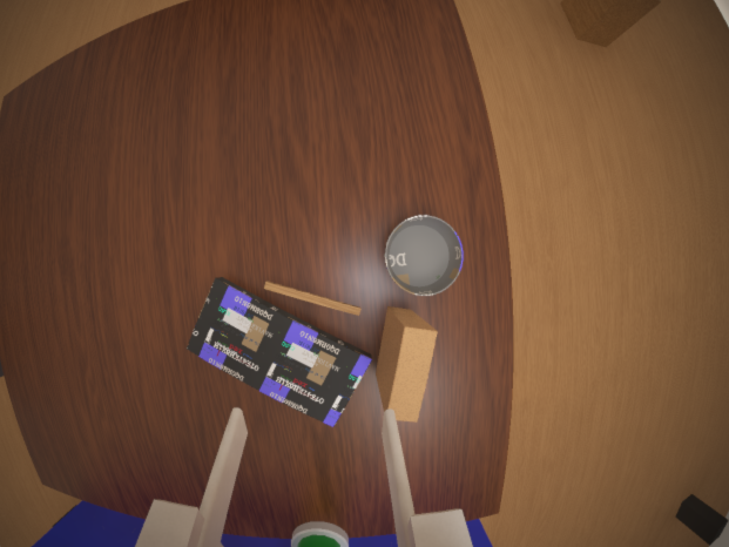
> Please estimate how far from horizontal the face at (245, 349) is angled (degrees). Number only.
0
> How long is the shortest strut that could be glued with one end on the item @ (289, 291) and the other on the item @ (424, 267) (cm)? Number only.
5.0
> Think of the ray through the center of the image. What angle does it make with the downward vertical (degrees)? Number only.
3
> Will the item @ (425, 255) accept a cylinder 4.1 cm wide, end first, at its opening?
Yes.
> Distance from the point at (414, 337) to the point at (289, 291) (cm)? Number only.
17.2
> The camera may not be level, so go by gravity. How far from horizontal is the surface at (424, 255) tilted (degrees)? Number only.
0
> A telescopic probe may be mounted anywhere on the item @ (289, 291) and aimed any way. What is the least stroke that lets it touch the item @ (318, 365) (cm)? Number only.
1.4
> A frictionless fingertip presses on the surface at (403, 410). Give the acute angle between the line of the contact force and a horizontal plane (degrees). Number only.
90
